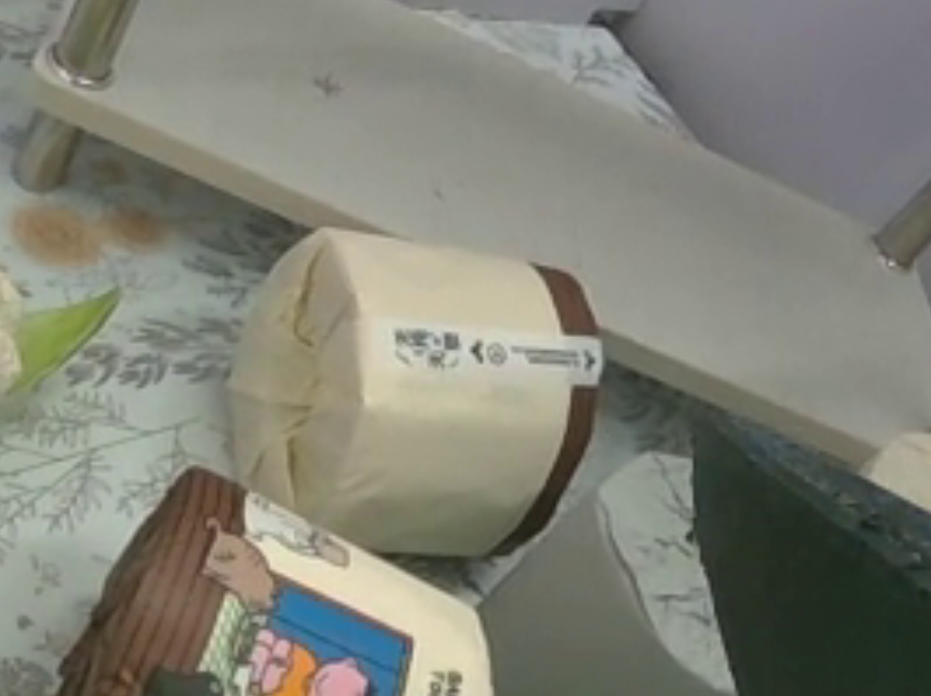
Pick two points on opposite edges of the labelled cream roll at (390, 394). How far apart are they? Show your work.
Real size ≈ 14.4 cm
Endpoints: (236, 366), (590, 432)
Size in the image = √((590 - 236)² + (432 - 366)²) = 360 px
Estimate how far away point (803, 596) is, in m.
0.12
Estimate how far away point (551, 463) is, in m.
0.53
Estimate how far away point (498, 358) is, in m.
0.51
